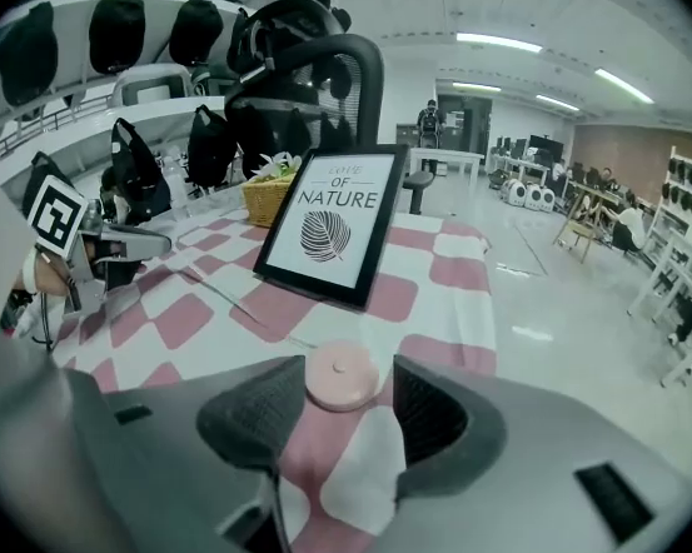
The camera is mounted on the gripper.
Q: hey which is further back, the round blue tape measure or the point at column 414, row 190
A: I don't see the round blue tape measure anywhere in the frame.
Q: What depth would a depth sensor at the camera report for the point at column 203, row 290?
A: 21.2 centimeters
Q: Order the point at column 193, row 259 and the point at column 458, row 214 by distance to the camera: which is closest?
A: the point at column 193, row 259
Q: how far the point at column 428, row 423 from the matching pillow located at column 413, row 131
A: I'd need a view that shows the matching pillow, and this one doesn't.
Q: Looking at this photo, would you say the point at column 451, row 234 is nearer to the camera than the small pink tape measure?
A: no
